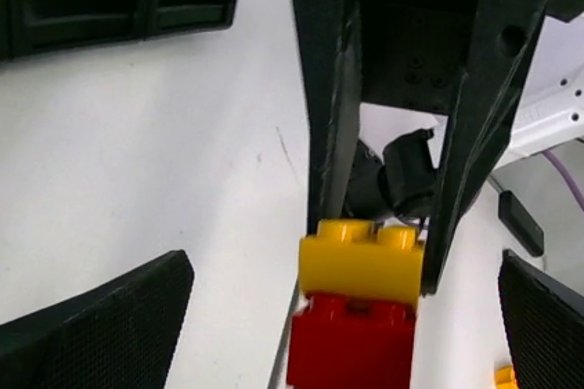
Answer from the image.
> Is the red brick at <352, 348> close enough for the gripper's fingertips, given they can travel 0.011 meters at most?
no
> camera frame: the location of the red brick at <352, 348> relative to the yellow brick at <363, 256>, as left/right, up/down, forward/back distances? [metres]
left 0.003 meters / down 0.023 meters / back 0.003 meters
